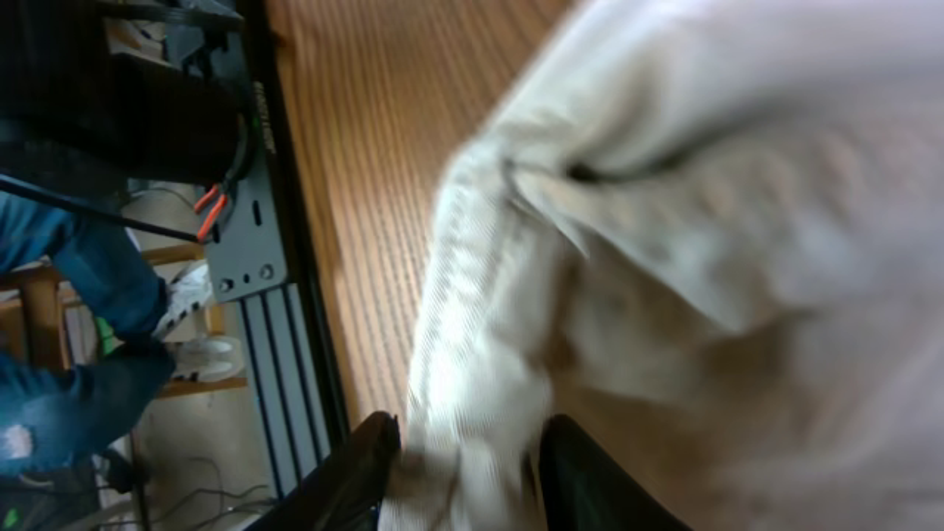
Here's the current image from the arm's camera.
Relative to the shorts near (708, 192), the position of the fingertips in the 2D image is lower.
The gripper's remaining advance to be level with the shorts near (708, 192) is 10 centimeters.
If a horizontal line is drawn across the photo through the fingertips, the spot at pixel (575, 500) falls below it.
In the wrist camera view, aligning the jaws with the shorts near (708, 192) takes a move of 9 centimeters to the right and 2 centimeters up.
